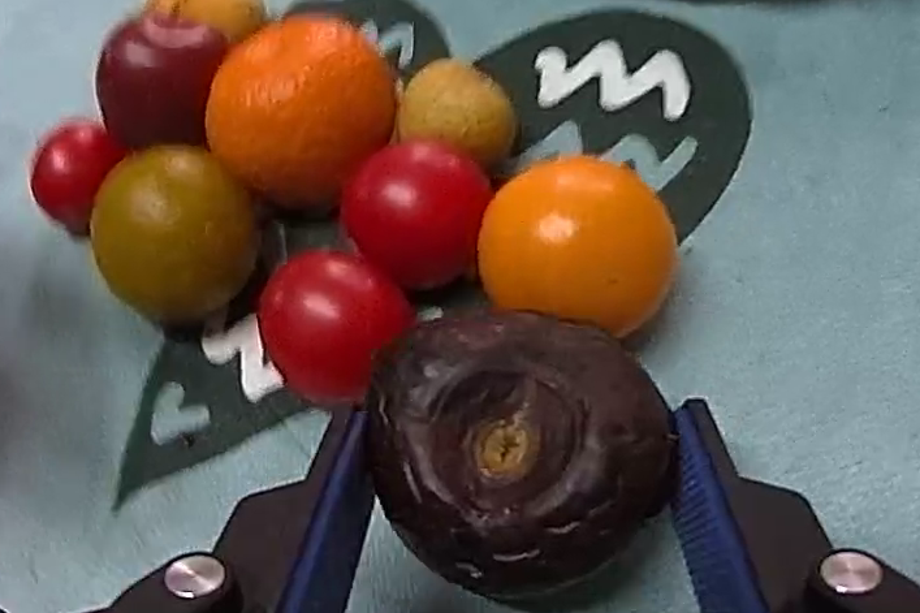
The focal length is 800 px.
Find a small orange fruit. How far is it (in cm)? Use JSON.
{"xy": [577, 242], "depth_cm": 13.2}
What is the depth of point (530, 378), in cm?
11.4
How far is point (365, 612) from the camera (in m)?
0.12
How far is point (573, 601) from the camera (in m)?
0.12
